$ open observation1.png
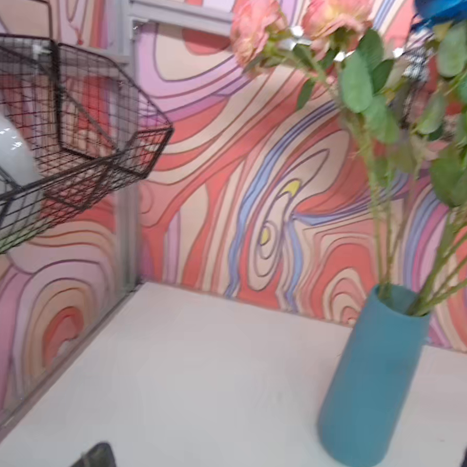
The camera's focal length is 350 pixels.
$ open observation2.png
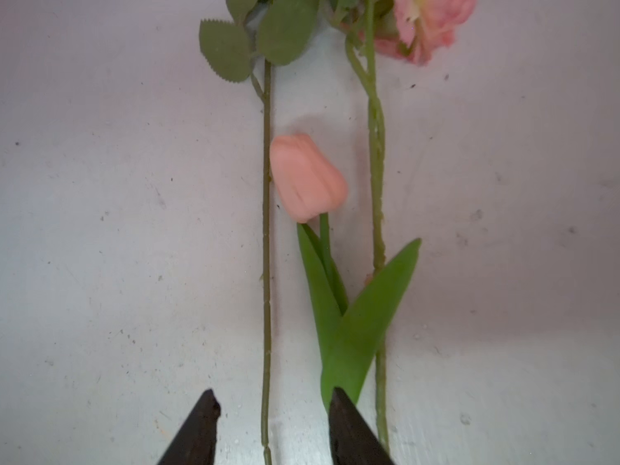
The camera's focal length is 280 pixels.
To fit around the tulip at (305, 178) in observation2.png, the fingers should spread 3cm.
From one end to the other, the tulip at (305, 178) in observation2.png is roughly 4cm.
